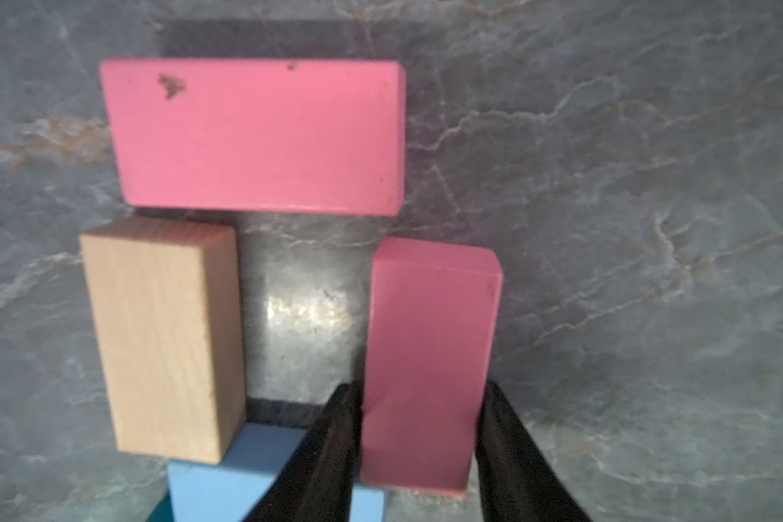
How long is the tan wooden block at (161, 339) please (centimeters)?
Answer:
6.1
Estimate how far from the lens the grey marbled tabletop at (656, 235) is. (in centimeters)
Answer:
8.3
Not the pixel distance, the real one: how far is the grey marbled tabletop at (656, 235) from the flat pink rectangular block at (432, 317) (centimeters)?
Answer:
5.9
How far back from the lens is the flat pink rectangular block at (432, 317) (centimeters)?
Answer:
7.6
